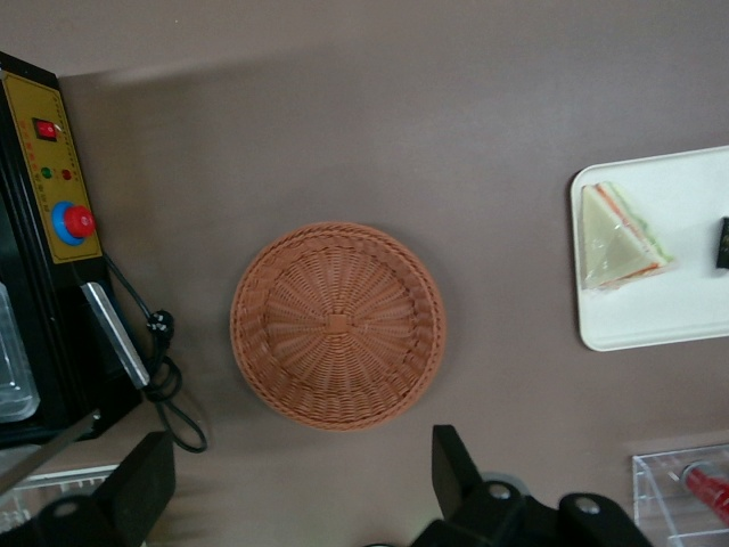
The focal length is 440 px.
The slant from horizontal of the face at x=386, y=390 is 42 degrees.
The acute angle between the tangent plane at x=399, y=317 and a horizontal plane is 6 degrees.
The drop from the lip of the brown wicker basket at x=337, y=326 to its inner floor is 1.8 in.
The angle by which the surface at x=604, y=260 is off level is 0 degrees.
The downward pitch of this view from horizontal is 82 degrees.
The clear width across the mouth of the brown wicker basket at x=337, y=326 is 10.9 in.
